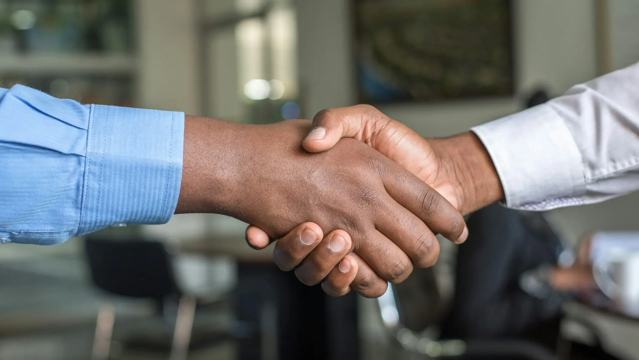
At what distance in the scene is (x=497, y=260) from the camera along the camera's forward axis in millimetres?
1924

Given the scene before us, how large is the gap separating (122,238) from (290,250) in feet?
6.44

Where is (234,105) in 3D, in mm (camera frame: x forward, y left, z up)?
(5895, 844, 738)

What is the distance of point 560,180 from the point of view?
1.17 meters

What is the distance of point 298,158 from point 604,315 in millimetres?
1111

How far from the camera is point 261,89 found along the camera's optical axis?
5.41m

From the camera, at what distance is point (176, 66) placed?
6.36 metres

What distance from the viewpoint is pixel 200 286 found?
5785mm

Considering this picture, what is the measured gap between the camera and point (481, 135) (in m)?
1.22

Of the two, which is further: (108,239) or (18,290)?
(18,290)

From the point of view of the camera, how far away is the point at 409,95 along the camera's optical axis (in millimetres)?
4020

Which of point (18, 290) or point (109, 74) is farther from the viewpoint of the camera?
point (109, 74)

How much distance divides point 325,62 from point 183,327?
247cm

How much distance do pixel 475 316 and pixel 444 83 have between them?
2.16m

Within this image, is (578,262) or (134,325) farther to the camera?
(134,325)

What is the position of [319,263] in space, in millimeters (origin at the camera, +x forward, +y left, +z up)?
(1114, -1, -157)

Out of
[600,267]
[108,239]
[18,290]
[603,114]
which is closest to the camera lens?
[603,114]

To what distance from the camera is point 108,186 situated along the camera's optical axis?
95cm

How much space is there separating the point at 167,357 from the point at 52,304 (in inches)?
83.1

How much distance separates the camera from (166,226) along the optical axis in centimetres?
615

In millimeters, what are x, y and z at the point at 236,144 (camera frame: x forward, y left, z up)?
(1067, 149, 64)

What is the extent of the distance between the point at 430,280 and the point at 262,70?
11.9 ft

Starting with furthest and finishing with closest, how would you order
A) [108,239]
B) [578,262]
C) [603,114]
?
[108,239], [578,262], [603,114]
